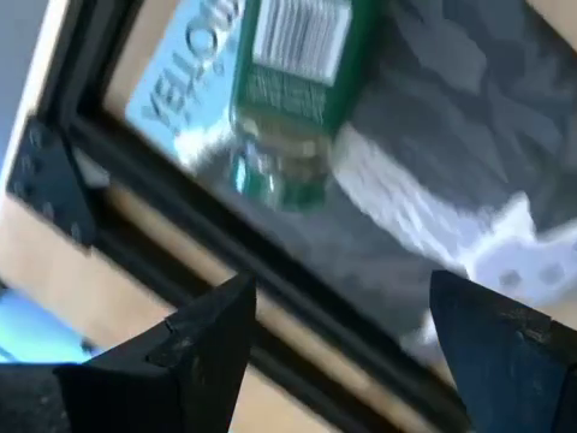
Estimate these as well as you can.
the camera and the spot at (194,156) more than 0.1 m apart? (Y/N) Y.
